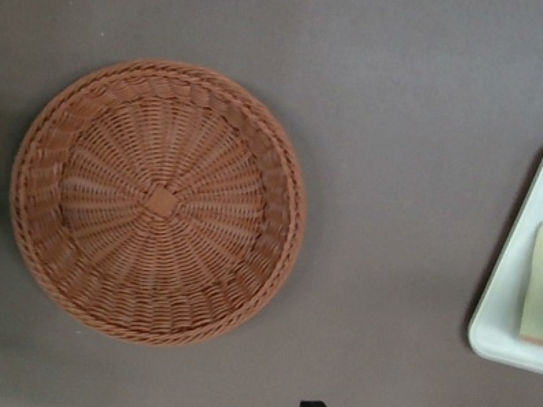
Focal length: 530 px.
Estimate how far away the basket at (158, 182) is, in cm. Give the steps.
Actual size ≈ 28.7 cm
Opposite edges: (11, 202), (303, 202)
Apparent size = 303 - 11 = 292 px
Distance from the camera = focal length × actual size / apparent size = 530 × 28.7 / 292 = 52.1 cm
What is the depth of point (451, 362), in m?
0.621
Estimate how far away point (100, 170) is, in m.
0.554
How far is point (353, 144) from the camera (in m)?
0.560
